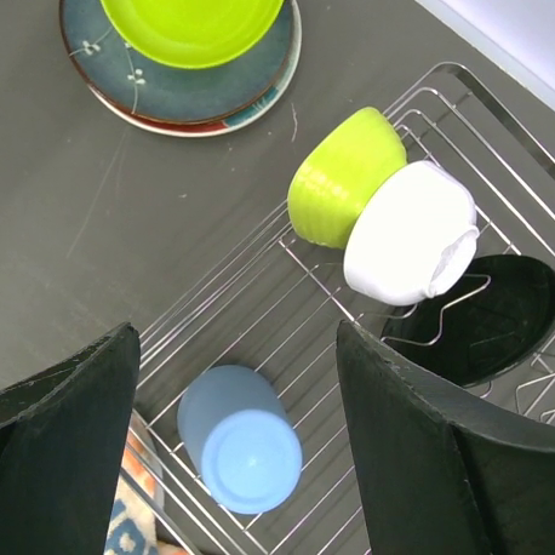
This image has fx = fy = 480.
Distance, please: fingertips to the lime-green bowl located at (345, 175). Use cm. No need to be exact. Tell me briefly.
Roughly 20 cm.

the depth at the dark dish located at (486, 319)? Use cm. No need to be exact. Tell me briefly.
About 37 cm.

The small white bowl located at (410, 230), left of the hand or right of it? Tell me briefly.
Right, no doubt.

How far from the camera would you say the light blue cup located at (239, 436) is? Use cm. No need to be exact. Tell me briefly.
Approximately 28 cm.

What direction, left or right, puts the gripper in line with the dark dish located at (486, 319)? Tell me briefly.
The answer is right.

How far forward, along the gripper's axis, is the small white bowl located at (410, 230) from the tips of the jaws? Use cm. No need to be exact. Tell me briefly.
Around 14 cm forward.

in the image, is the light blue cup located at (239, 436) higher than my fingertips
No.

